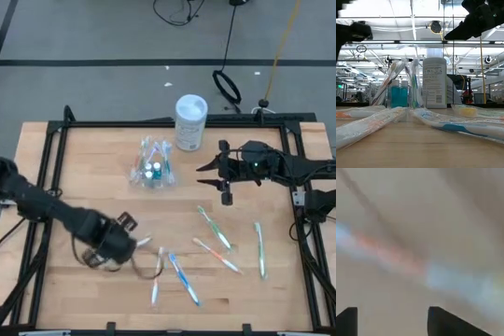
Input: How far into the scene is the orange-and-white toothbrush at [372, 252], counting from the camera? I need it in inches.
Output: 6.9 inches
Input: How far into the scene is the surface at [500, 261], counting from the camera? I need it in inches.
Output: 7.2 inches
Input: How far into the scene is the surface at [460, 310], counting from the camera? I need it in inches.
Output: 7.3 inches
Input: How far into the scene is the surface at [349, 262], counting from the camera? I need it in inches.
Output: 6.9 inches
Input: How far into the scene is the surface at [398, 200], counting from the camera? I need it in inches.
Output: 6.7 inches
